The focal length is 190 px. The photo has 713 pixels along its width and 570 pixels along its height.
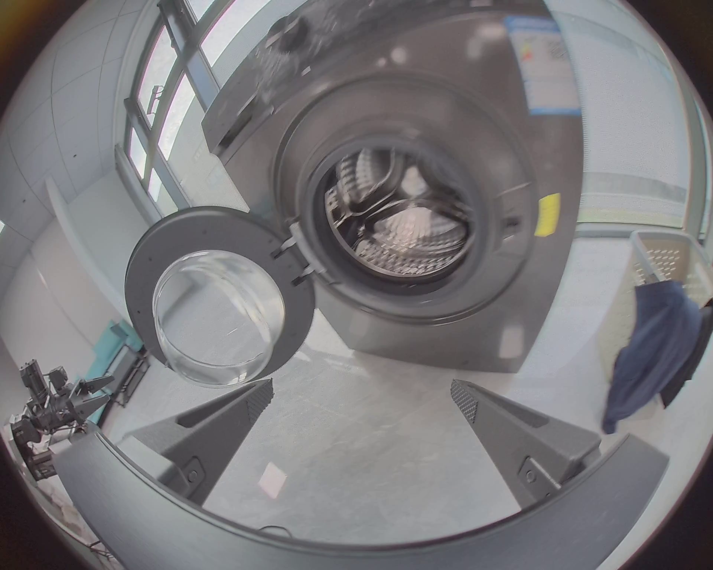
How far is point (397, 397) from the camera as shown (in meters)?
0.544

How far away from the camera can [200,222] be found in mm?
286

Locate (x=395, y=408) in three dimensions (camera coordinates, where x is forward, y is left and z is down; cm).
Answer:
(52.1, -11.8, 37.5)

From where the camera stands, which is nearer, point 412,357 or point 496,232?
point 496,232

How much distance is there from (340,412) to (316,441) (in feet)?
0.411

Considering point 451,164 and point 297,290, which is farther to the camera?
point 297,290

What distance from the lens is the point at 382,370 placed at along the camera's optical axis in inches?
25.25

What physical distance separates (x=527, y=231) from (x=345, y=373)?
0.687 m

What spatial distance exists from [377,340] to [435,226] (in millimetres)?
398

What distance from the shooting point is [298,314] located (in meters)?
0.451

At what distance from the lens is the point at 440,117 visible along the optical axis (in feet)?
0.543

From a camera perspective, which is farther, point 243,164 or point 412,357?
point 412,357

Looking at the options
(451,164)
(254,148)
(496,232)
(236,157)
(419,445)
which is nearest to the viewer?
(451,164)

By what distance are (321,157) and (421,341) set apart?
1.549 feet

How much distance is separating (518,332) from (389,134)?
0.430 metres

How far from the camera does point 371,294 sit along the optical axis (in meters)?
0.442

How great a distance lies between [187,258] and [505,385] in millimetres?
827

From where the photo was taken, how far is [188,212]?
10.70 inches

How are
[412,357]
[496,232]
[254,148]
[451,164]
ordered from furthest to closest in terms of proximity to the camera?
[412,357] > [254,148] > [496,232] > [451,164]

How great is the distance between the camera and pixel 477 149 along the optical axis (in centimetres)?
17.4

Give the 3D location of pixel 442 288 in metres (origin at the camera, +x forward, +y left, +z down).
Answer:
(0.348, -0.161, 0.007)

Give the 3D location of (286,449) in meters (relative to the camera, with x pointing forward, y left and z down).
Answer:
(0.517, 0.244, 0.572)

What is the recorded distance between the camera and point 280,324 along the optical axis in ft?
1.448
